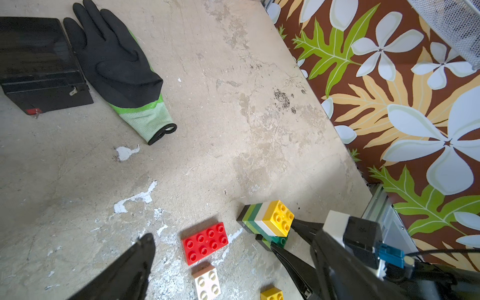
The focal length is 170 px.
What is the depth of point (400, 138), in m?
0.48
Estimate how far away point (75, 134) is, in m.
0.23
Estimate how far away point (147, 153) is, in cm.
26.6
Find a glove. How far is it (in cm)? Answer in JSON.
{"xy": [120, 75], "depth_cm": 26.6}
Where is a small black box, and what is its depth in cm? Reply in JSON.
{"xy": [42, 81], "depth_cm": 19.4}
